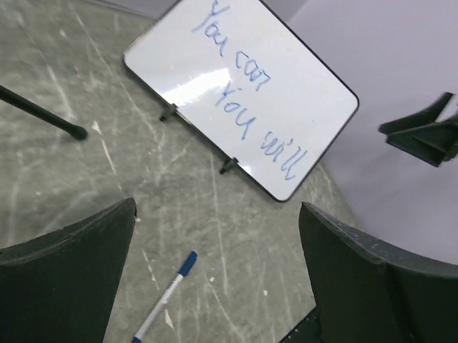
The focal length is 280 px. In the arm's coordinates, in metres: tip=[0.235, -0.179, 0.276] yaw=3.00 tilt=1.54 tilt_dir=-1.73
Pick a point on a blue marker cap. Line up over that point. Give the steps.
Blue marker cap: at (191, 260)
Going straight down, the gripper lands at: (92, 300)
Offset right in the image ~ 0.117 m
Offset up in the image ~ 0.071 m
Image right, in the arm's axes = (cos(yaw), sin(yaw)) = (cos(3.00), sin(3.00)) = (-0.990, 0.141)
Image up, in the arm's axes = (-sin(yaw), cos(yaw)) = (-0.141, -0.990)
Move = offset right * image right + offset up * image up = 0.117 * (-0.990, 0.141) + 0.071 * (-0.141, -0.990) = (-0.126, -0.054) m
Goal = tip + move = (0.235, -0.179) + (-0.126, -0.054) = (0.109, -0.233) m
Distance to move = sqrt((-0.126)**2 + (-0.054)**2) = 0.137 m
Already lined up (within 0.02 m)? 0.137 >= 0.02, so no
